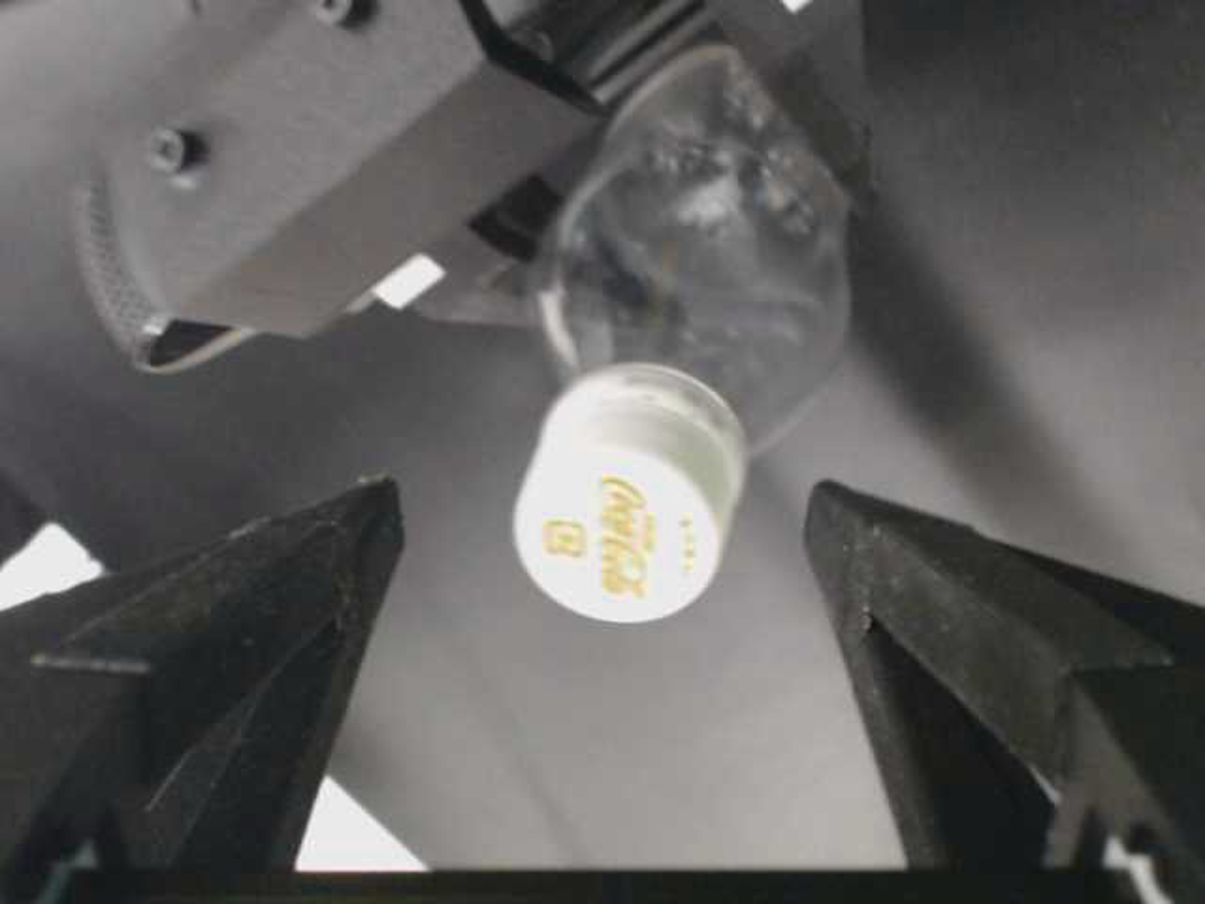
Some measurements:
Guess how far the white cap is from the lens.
17.8 cm
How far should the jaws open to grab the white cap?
3.2 cm
